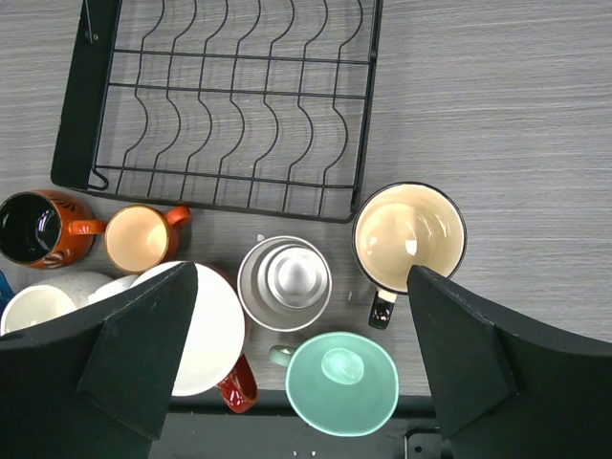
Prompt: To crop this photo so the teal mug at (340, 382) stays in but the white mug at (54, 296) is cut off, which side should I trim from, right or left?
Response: left

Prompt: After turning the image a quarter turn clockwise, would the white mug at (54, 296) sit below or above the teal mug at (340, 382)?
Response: above

